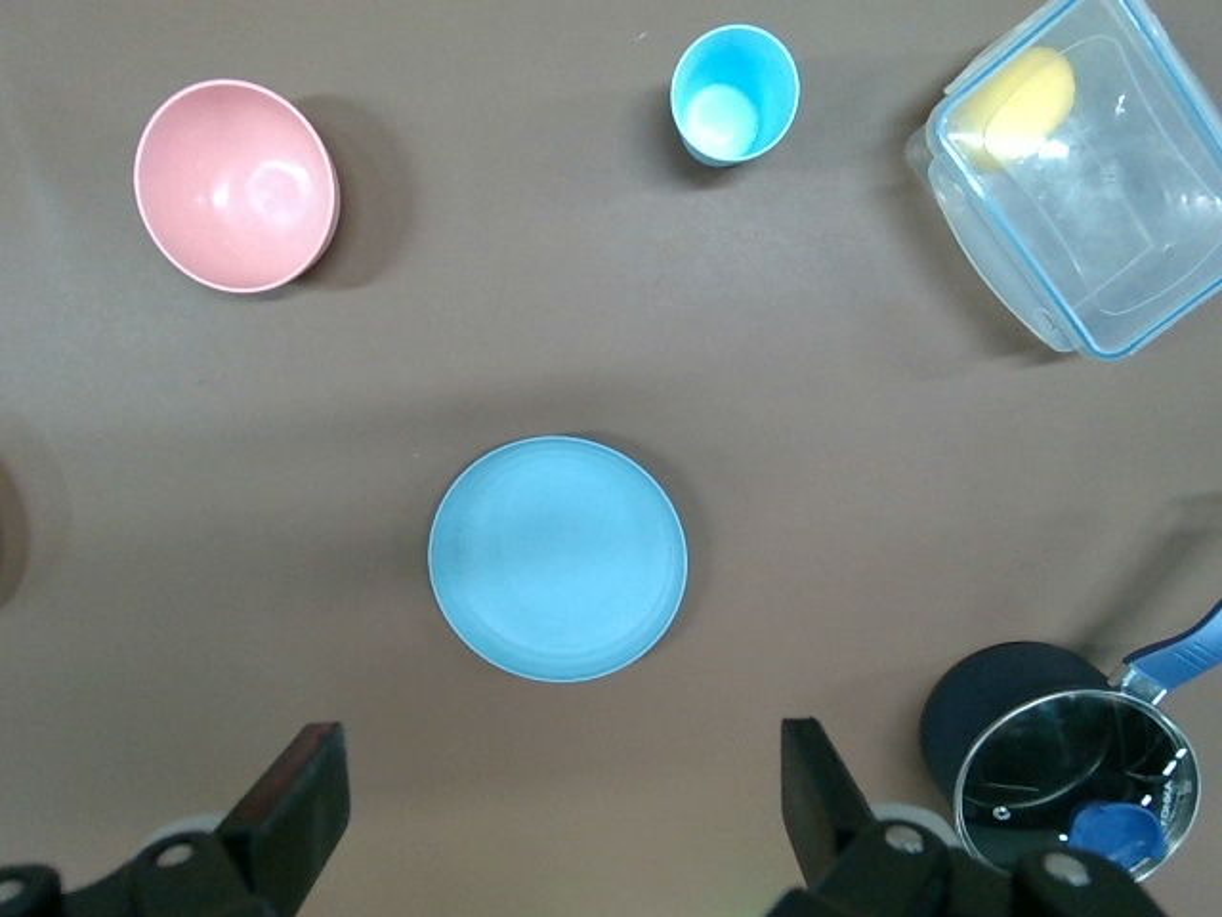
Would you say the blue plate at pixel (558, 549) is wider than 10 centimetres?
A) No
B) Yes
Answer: B) Yes
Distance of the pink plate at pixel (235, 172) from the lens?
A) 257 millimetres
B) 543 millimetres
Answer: B) 543 millimetres
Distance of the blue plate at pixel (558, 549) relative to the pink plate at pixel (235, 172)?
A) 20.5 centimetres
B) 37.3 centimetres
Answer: B) 37.3 centimetres
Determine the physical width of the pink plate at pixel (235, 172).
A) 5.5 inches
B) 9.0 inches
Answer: A) 5.5 inches
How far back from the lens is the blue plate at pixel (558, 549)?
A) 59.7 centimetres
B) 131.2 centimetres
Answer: A) 59.7 centimetres
